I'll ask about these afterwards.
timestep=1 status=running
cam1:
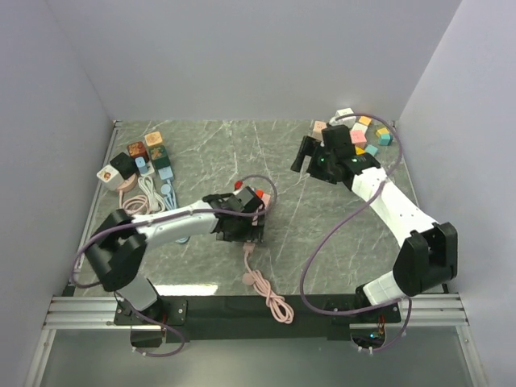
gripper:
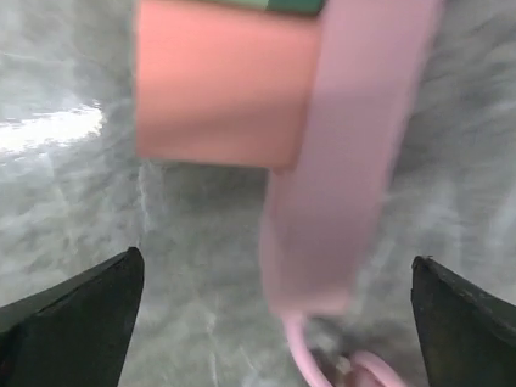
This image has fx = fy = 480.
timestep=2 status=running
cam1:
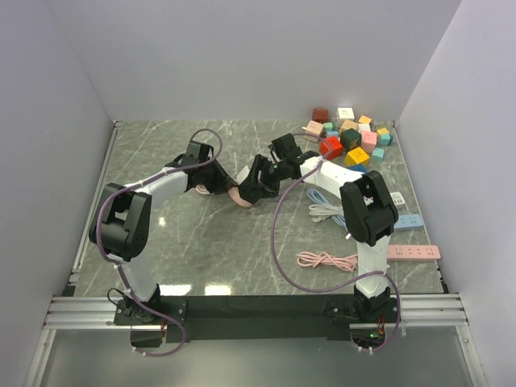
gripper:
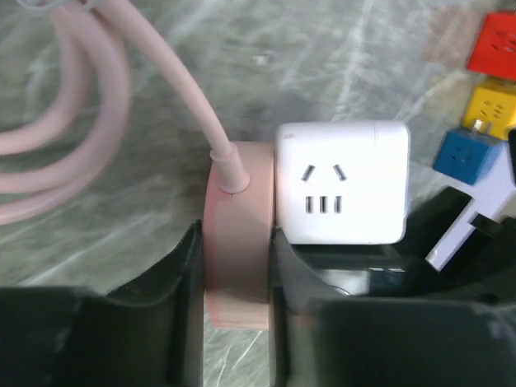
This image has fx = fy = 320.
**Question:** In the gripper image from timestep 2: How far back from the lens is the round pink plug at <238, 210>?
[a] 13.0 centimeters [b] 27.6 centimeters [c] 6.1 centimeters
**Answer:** a

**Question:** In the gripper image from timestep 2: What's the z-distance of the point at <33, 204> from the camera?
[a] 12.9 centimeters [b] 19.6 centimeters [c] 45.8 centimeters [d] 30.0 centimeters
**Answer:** a

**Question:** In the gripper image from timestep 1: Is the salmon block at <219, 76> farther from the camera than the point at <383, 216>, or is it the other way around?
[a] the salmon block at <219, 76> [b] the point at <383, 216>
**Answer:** b

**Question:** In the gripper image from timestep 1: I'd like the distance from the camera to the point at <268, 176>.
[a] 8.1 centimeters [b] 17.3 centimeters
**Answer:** b

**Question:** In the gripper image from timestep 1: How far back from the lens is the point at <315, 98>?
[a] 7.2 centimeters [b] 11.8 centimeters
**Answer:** b

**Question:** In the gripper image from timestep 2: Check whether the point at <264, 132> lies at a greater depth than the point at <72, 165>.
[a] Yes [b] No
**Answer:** a

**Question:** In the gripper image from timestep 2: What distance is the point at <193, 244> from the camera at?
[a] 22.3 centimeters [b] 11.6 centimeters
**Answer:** b

